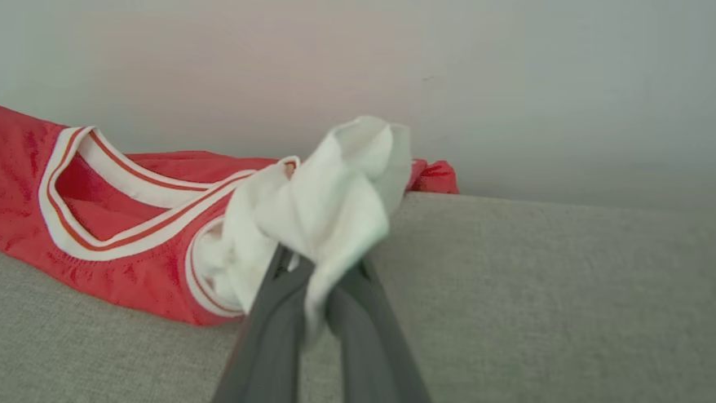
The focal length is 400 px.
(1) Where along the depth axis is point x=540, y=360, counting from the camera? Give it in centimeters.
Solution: 17.4cm
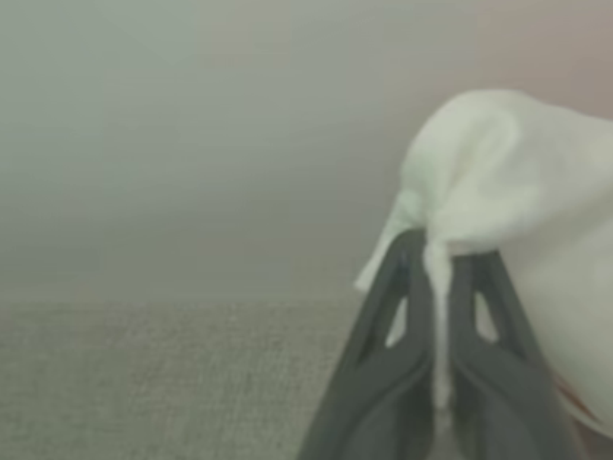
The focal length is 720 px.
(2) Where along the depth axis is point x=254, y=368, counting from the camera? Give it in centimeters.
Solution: 20.7cm
